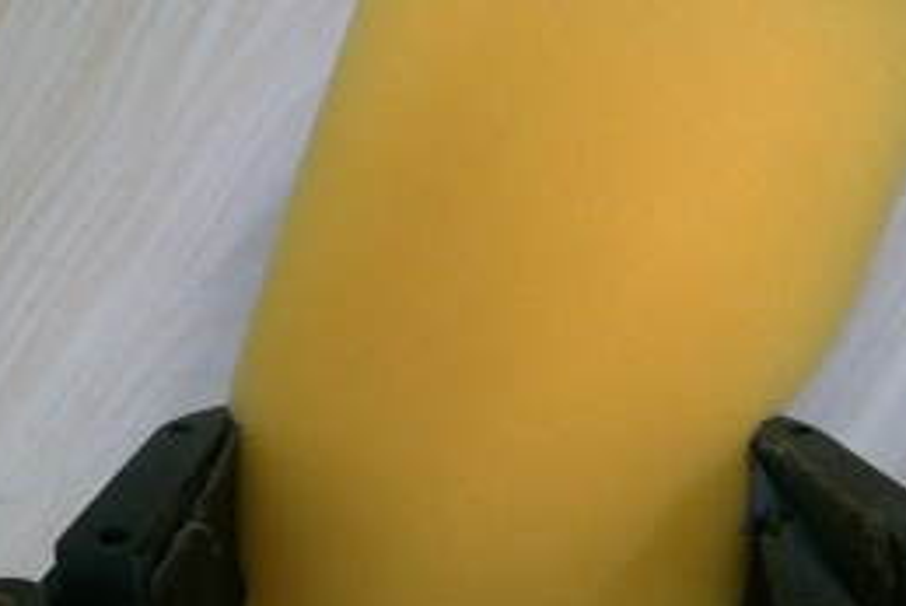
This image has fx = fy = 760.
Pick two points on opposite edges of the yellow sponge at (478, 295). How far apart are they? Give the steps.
Physical size ≈ 6.8 cm
Edges: (287, 222), (770, 408)
Apparent size = √((770 − 287)² + (408 − 222)²) = 518 px
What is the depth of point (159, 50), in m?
0.185
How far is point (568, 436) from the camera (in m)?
0.093
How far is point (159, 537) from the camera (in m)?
0.074
